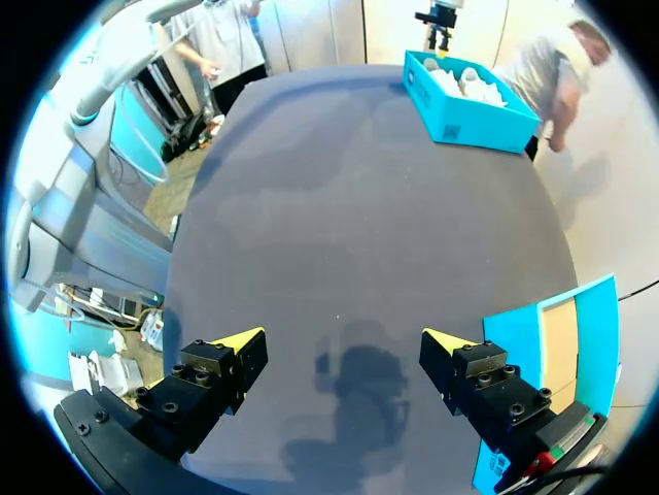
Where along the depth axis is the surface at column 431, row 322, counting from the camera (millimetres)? Approximately 312 mm
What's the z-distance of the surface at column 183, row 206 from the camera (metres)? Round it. Approximately 1.47 m
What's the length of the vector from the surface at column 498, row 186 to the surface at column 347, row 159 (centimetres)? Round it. Approximately 36 cm
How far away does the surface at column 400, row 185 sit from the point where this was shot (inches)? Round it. Approximately 16 in
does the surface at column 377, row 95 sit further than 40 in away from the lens No
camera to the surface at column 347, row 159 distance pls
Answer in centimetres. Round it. Approximately 44 cm
